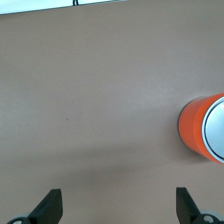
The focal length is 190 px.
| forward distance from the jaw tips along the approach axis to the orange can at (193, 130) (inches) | 12.5 |
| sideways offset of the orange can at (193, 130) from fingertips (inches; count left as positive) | -6.6 |
